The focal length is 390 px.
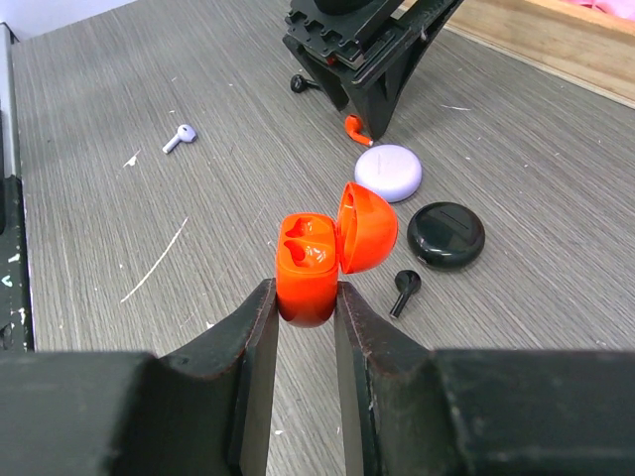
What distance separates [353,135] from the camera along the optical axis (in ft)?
1.07

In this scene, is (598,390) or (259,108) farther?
(259,108)

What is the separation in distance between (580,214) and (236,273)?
0.791 feet

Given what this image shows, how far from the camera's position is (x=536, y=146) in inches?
11.92

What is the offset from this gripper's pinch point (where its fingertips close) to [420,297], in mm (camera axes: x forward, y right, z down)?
(97, 71, 17)

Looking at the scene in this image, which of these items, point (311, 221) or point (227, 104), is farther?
point (227, 104)

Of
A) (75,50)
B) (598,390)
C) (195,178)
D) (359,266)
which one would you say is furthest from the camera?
(75,50)

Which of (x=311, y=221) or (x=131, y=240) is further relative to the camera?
(x=131, y=240)

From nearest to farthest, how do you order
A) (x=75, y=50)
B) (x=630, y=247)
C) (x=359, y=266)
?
(x=359, y=266)
(x=630, y=247)
(x=75, y=50)

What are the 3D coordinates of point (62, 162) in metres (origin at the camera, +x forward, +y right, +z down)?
(0.363, -0.235, -0.076)

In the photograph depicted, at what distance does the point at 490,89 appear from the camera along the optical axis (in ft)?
1.13

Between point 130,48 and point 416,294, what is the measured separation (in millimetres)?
445

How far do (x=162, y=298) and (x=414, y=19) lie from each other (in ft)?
0.82

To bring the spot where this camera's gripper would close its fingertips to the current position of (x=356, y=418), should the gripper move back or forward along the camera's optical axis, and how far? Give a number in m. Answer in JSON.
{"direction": "back", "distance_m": 0.078}

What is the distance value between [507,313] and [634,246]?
99 millimetres

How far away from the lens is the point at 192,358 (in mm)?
75

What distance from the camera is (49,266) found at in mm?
297

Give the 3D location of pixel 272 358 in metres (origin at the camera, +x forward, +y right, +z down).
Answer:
(0.122, -0.012, 0.036)

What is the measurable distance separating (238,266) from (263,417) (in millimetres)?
180

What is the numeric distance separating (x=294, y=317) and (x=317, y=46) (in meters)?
0.20

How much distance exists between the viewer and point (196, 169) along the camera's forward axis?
0.34 meters

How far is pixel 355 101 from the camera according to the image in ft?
0.89

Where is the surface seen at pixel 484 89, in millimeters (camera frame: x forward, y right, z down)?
(346, 154, -137)

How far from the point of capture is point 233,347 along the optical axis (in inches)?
3.29

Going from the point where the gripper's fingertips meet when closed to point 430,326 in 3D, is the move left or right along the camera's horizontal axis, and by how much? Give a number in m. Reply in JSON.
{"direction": "right", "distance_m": 0.074}

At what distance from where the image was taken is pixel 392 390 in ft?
0.15

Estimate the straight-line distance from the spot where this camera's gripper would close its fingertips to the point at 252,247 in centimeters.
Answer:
14.1
